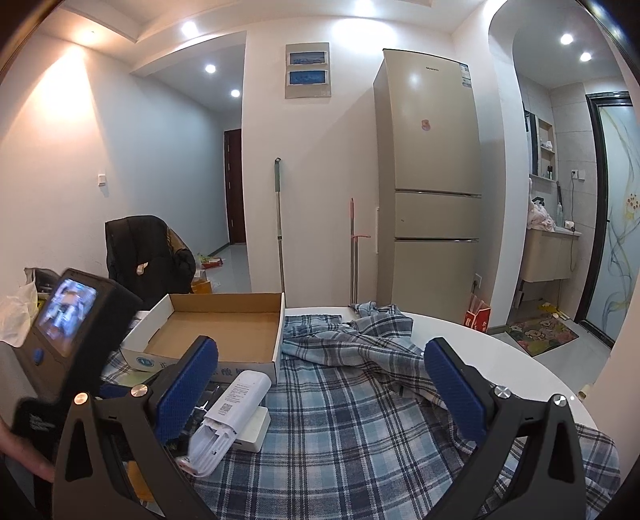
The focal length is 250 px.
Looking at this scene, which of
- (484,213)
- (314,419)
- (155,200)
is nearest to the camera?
(314,419)

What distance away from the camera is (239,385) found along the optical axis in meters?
0.228

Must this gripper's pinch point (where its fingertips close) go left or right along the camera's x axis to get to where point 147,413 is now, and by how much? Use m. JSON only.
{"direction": "left", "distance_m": 0.056}

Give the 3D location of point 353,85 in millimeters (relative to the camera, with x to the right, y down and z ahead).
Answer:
(244, -1266, 1365)

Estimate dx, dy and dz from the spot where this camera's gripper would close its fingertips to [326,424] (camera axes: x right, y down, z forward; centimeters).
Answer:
(0.7, 12.9, 9.1)

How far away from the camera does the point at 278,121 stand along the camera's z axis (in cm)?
147.0

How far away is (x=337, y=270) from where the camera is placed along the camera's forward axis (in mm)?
1758

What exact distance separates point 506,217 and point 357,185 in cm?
102.3

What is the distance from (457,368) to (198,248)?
3.617 metres

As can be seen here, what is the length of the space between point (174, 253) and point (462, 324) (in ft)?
6.168

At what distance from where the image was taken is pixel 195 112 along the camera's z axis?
2.719 metres

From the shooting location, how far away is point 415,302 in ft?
4.297

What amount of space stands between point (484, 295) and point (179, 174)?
3.431 metres

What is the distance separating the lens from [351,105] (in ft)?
4.642

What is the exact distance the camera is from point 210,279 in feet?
8.935

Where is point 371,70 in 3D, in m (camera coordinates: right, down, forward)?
(0.376, -1.408, 1.312)

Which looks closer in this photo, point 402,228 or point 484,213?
point 402,228

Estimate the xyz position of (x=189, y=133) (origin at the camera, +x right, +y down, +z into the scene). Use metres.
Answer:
(-1.776, -1.829, 2.672)

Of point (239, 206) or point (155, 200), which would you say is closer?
point (155, 200)

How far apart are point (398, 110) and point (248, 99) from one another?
1.077 m

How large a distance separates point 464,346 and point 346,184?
1.427 m

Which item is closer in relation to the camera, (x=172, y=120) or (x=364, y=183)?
(x=364, y=183)

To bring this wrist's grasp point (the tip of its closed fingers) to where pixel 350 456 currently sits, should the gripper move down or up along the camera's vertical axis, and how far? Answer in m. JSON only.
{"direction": "down", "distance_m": 0.141}

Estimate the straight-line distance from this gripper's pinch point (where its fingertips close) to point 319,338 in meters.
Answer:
0.239

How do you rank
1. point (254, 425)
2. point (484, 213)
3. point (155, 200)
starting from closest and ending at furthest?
point (254, 425) < point (484, 213) < point (155, 200)

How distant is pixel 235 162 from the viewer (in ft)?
12.912

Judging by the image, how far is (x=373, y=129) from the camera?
146.2cm
